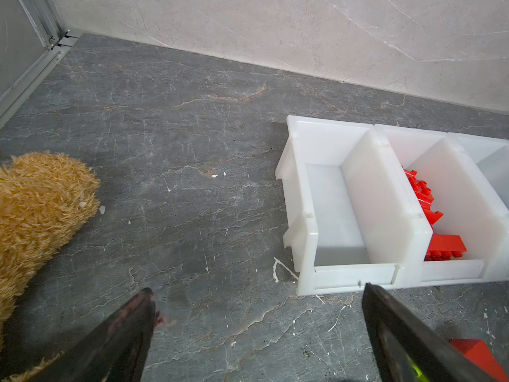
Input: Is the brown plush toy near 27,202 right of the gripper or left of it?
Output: left
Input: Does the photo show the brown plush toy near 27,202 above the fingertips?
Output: yes
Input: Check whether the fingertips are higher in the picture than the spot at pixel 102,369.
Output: yes
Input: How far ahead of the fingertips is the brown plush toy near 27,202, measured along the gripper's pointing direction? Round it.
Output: approximately 7 cm
